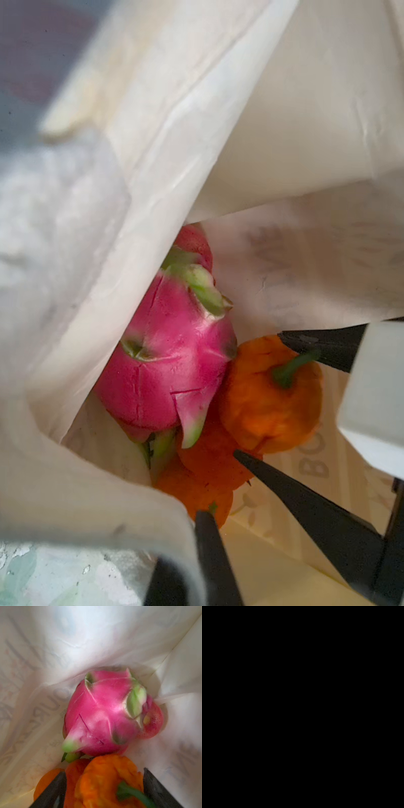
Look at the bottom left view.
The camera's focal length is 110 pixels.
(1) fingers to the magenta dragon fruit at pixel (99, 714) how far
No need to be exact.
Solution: approximately 5 centimetres
